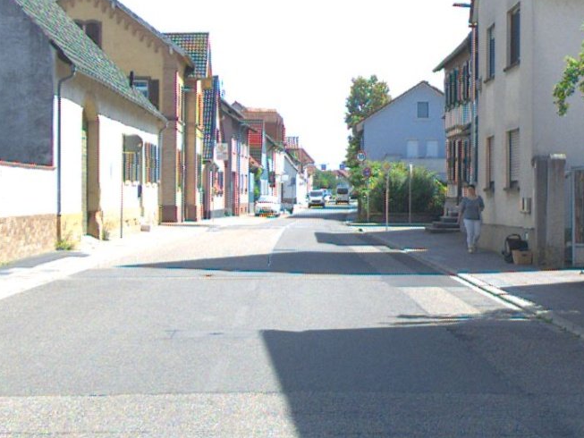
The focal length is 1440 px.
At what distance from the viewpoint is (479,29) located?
125 ft

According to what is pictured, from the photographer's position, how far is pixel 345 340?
14.9 metres

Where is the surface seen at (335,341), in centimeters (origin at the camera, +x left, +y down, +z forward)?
(-45, 120, 1484)

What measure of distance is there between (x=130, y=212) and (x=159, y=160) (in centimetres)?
1171

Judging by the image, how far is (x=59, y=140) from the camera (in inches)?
1416

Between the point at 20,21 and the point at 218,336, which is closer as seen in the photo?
the point at 218,336

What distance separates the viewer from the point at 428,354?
13.7 metres

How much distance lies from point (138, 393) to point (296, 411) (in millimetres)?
1564

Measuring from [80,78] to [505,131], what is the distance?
1251 centimetres

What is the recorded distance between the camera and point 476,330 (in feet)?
53.0

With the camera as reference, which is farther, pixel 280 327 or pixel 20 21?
pixel 20 21

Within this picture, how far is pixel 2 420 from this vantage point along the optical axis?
387 inches

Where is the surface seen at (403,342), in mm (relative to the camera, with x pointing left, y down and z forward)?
(-1146, 1211, 14788)

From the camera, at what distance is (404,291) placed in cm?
2194

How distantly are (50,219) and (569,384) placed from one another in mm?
24249

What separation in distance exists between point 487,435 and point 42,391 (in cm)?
379

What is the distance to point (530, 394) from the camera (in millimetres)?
11000

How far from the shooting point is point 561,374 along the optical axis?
12.2m

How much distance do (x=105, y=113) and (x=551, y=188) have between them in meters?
20.8

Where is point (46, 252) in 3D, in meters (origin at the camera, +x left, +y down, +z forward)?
(5.63, 0.73, 33.82)
